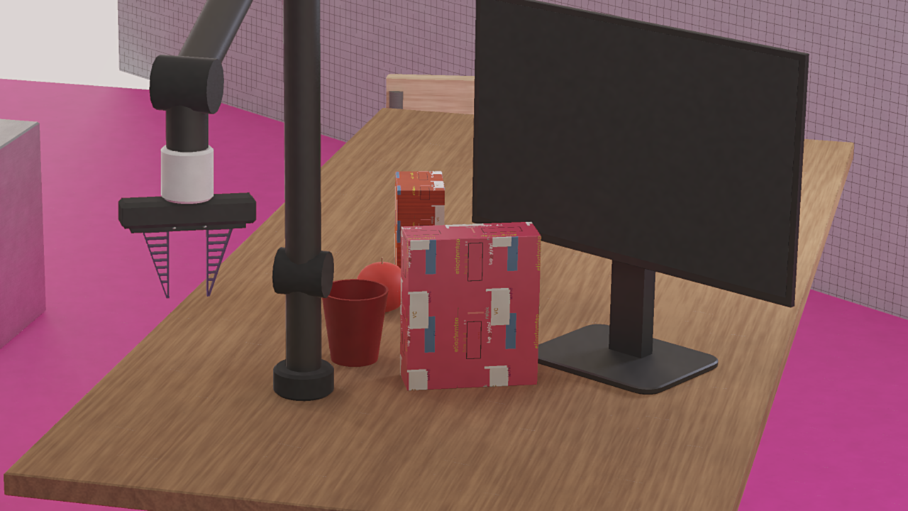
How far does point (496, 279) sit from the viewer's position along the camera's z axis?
340.0cm

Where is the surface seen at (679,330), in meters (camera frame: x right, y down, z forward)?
(0.315, 0.104, 3.668)

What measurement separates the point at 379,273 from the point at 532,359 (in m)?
0.34

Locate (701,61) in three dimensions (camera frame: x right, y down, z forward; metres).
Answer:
(0.315, -0.246, 3.338)

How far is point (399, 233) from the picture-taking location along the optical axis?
12.307ft

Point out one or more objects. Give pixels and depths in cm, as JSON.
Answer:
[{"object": "box", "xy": [469, 305], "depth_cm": 340.4}]

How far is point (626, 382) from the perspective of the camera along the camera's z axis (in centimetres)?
343.8

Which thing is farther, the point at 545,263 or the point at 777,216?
the point at 545,263

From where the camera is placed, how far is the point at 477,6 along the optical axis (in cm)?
356.6

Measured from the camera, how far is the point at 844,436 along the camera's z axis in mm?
5720

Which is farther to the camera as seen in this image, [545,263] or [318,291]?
[545,263]

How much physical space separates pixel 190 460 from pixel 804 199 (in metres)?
1.46

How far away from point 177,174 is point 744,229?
839mm

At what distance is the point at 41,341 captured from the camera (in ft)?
20.42

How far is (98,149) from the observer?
7830 mm

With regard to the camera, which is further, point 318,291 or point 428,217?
point 428,217

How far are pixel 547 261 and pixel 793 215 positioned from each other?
719 mm

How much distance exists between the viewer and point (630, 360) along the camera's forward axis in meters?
3.52
